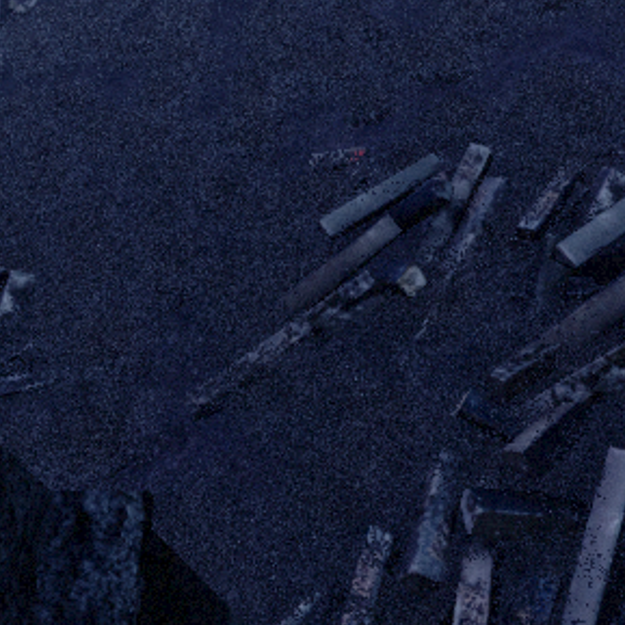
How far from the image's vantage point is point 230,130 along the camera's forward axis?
7.65 metres

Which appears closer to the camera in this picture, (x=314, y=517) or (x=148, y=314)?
(x=314, y=517)

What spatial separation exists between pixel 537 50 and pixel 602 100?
6.25 ft

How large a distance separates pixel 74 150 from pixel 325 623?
6.37 metres

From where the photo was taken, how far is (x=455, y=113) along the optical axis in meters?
6.30

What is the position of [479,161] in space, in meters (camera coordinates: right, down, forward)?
(1.36, -1.26, 5.53)

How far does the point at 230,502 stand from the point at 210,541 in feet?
1.03

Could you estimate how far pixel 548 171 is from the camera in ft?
18.1

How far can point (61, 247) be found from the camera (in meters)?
6.89

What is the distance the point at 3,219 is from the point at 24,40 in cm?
582

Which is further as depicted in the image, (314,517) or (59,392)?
(59,392)

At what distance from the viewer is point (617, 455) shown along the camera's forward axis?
3.81 metres

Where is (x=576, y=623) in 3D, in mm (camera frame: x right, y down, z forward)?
(1175, 1341, 3380)

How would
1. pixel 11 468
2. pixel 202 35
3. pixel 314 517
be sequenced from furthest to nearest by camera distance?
pixel 202 35
pixel 314 517
pixel 11 468

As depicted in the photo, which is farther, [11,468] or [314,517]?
[314,517]

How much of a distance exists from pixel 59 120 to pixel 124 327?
15.4 ft

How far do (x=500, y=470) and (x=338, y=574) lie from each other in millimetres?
1058

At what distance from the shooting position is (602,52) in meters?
6.87

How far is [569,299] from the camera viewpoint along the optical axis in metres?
4.58

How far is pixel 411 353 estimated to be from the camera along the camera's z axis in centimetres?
475

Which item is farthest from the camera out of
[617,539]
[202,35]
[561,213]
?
[202,35]

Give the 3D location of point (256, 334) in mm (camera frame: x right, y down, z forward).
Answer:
(-425, 122, 5332)

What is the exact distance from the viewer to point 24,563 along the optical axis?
2.03 m
